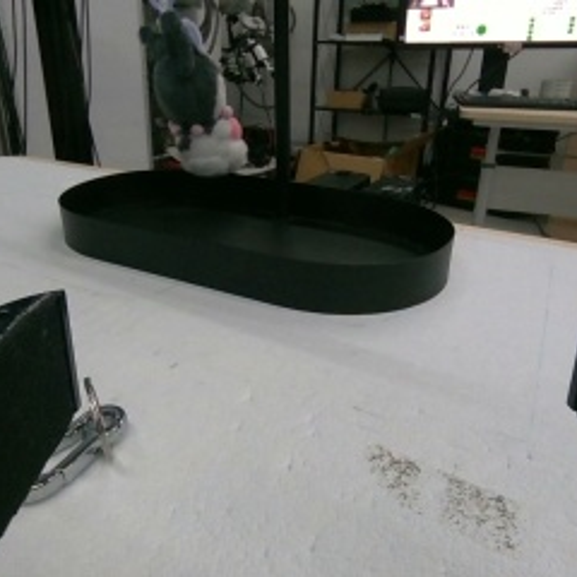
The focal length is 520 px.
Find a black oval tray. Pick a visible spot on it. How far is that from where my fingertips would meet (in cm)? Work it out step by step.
Where the fingertips would meet: pixel (308, 318), depth ~ 11.2 cm
Black oval tray: pixel (304, 246), depth ~ 38.6 cm
Ahead = object depth - fingertip depth = 38.6 - 11.2 = 27.4 cm
Right of the fingertips ~ 1.9 cm
Down from the fingertips ~ -3.7 cm
Distance = sqrt(ahead**2 + right**2 + down**2) = sqrt(27.4**2 + 1.9**2 + (-3.7)**2) = 27.7 cm
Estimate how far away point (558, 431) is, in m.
0.201
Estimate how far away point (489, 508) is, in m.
0.167
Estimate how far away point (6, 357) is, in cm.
6.8
